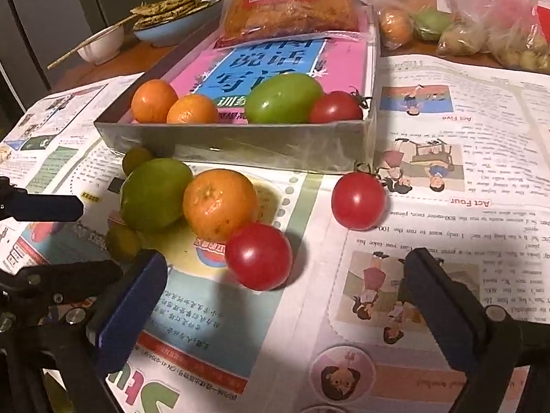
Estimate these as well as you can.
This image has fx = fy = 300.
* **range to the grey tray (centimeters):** 16.7
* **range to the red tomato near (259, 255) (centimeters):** 12.3
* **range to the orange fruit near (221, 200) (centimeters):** 14.2
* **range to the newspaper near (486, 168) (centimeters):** 16.1
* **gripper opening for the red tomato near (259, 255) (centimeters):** 2.9
